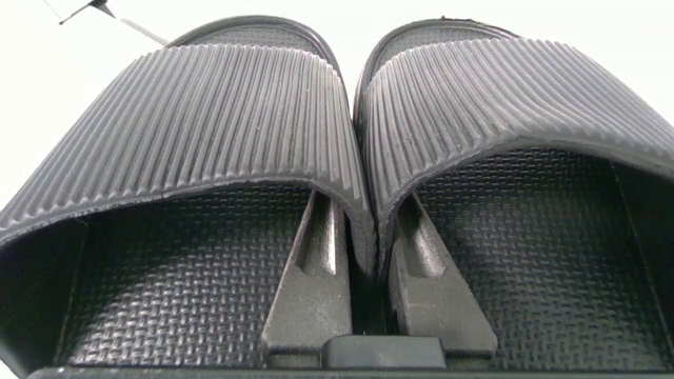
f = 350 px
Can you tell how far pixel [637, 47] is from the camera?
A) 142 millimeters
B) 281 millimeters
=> B
